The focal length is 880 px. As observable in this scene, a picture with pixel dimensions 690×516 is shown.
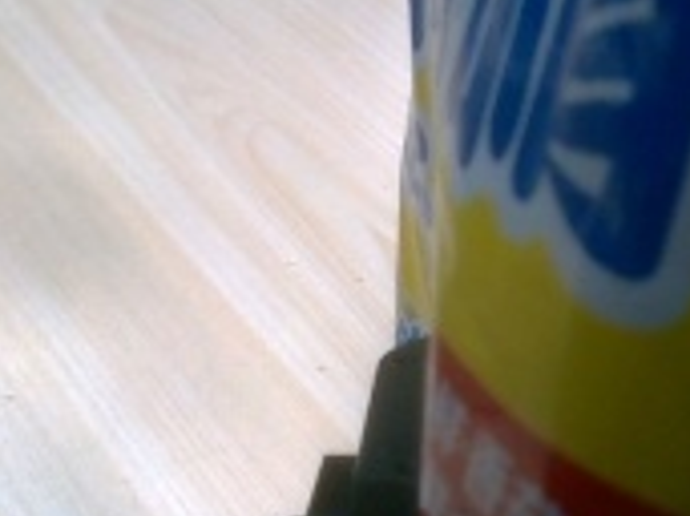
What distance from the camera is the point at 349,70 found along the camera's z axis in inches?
15.63

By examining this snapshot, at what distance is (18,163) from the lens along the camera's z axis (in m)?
0.280

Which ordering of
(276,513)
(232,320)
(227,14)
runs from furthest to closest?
(227,14), (232,320), (276,513)

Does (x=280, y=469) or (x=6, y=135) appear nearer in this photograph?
(x=280, y=469)

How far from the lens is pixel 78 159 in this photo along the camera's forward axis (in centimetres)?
29.0

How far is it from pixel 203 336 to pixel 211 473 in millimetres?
47

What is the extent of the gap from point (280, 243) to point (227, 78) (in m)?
0.104

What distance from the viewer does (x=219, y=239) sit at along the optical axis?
0.904 feet

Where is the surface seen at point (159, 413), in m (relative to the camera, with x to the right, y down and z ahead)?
(-0.043, 0.037, 0.212)

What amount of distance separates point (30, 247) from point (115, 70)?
111 mm

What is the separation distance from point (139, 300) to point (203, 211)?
50 mm

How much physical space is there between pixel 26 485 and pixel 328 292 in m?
0.108

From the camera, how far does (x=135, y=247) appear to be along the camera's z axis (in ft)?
0.858

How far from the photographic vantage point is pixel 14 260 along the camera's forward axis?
0.803ft

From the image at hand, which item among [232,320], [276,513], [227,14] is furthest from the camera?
[227,14]

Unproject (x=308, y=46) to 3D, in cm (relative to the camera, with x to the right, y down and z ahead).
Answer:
(-1.4, -9.3, 40.5)

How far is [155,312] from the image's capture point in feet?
0.794

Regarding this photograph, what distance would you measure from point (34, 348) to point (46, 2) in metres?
0.195

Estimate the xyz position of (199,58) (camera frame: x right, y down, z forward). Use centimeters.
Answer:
(-5.6, -7.8, 36.6)

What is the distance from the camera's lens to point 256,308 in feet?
0.836

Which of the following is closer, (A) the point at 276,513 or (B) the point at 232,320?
(A) the point at 276,513

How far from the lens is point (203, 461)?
20.5 centimetres
